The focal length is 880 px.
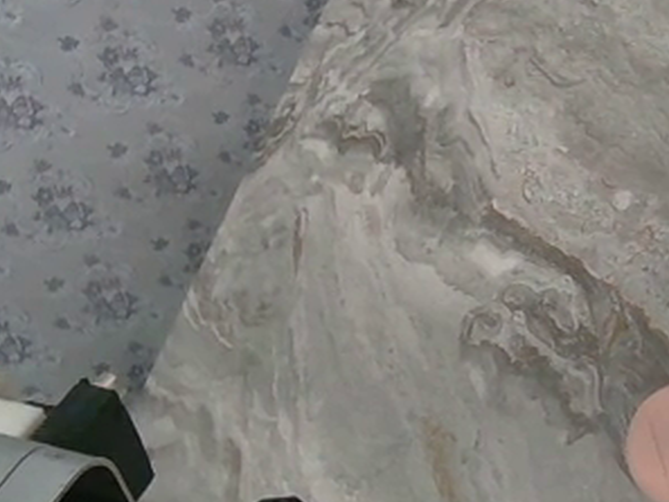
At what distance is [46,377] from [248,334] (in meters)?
0.21

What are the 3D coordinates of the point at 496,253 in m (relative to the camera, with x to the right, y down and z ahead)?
(0.086, 0.001, 0.459)

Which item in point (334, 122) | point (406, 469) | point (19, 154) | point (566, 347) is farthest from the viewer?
point (19, 154)

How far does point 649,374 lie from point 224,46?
0.48 m

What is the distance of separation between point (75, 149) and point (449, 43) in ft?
1.01

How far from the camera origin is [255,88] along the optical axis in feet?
2.47

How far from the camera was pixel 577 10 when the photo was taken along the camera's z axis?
46.9 cm

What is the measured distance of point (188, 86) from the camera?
726 mm

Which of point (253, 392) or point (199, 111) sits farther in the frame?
point (199, 111)

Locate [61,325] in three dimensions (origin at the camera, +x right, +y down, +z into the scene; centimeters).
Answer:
(-21.4, 6.0, 73.6)

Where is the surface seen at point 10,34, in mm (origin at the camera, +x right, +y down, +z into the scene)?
(-224, -151, 655)

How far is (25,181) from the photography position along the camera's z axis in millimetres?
690

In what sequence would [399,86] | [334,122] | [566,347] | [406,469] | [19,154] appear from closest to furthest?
[566,347], [406,469], [399,86], [334,122], [19,154]

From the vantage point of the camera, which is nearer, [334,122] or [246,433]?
[246,433]

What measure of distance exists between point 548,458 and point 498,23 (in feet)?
0.87

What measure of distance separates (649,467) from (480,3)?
1.058 feet

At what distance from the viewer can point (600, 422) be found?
1.224 ft

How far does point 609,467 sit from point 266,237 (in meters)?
0.35

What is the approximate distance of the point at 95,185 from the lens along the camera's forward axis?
2.346 ft

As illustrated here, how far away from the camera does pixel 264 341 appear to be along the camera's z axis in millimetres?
605

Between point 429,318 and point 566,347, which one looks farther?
point 429,318

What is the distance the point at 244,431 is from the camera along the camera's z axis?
59.0cm

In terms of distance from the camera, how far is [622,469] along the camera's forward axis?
356mm
